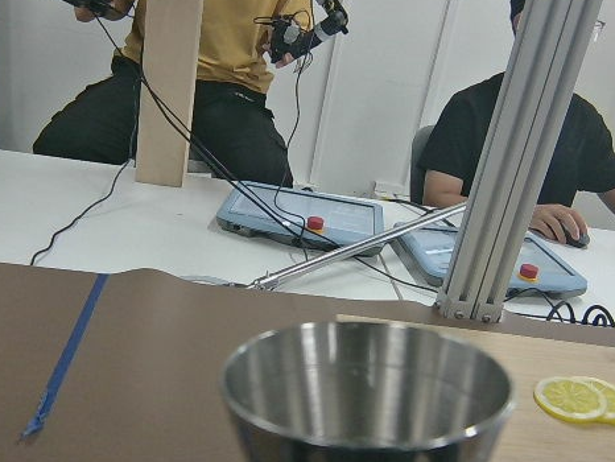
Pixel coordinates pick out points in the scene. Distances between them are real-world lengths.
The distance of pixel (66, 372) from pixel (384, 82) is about 2229 mm.
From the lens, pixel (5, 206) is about 1010 mm away.
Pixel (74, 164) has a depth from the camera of 1265 mm.
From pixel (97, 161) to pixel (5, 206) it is 369 mm.
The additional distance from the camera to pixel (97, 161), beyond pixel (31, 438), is 945 mm.
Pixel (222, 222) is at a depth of 1071 mm.
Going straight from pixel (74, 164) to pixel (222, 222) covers 404 mm.
